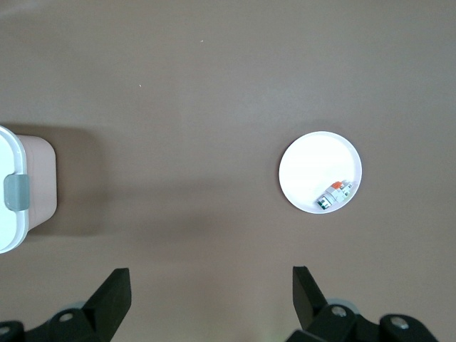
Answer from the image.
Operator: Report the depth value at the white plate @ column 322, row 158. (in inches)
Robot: That's 24.5in.
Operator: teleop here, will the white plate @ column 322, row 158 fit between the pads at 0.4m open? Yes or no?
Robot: yes
